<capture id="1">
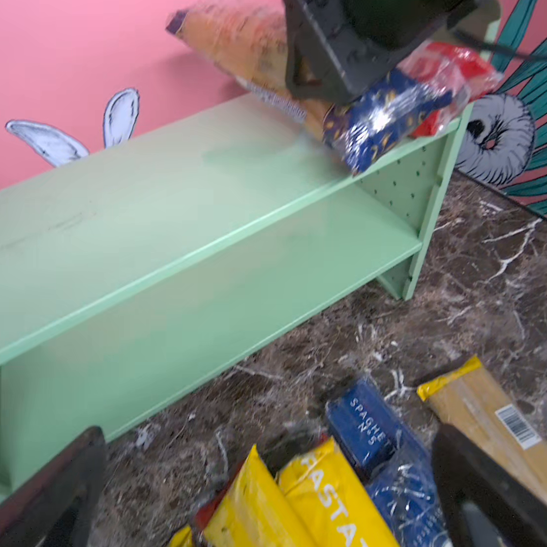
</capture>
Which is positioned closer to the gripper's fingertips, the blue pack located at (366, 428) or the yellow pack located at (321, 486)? the yellow pack
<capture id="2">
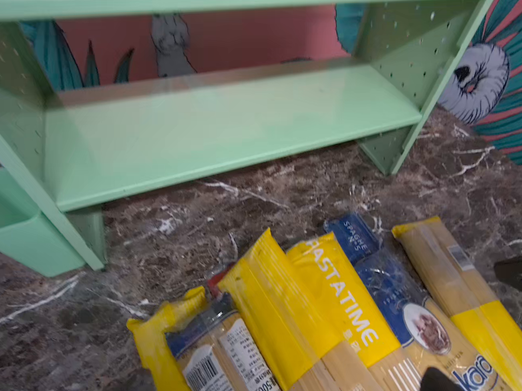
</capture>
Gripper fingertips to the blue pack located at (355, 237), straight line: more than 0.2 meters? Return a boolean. true
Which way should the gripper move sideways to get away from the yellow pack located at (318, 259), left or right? left
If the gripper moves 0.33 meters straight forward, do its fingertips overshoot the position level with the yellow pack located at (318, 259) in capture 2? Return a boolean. true
